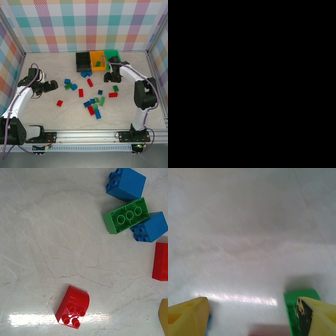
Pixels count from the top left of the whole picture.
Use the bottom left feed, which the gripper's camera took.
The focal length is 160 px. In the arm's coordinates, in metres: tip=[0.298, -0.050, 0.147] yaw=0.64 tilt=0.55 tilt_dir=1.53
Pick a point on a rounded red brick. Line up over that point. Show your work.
Rounded red brick: at (72, 306)
Where the gripper would land: (41, 270)
Gap right in the image ≈ 0.035 m
Gap up in the image ≈ -0.046 m
Image right, in the arm's axes = (cos(yaw), sin(yaw)) = (cos(0.64), sin(0.64)) = (0.802, 0.597)
Image up, in the arm's axes = (-sin(yaw), cos(yaw)) = (-0.597, 0.802)
Move = gap right · image right + gap up · image up = 0.035 · (0.802, 0.597) + (-0.046) · (-0.597, 0.802) = (0.056, -0.016) m
Target = tip + move = (0.298, -0.050) + (0.056, -0.016) = (0.354, -0.066) m
Distance to move = √(0.056² + (-0.016)²) = 0.058 m
Lined up before moving (within 0.02 m)? 0.058 ≥ 0.02, so no
